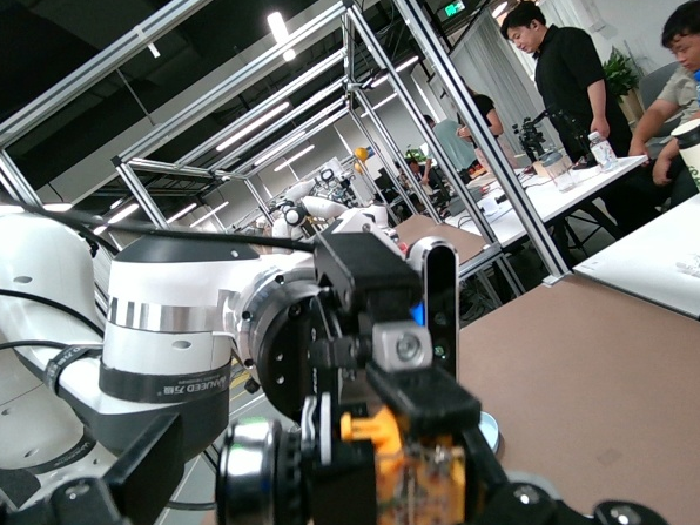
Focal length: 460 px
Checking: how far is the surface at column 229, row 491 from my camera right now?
14.2 cm.
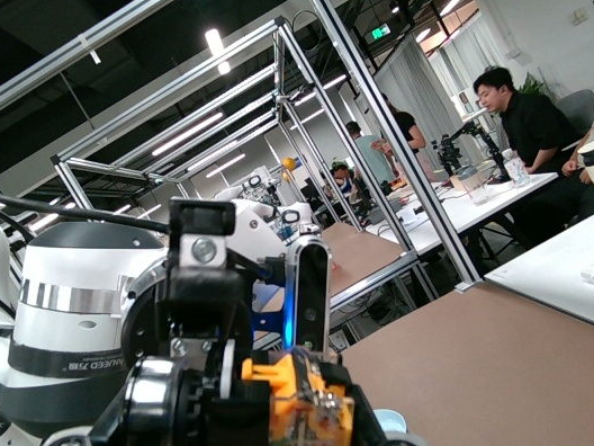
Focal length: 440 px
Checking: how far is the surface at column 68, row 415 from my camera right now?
27.1 cm.
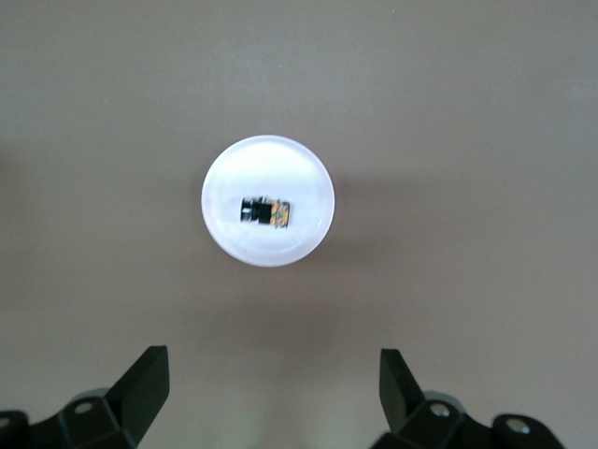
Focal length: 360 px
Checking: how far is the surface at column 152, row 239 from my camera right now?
53.3 cm.
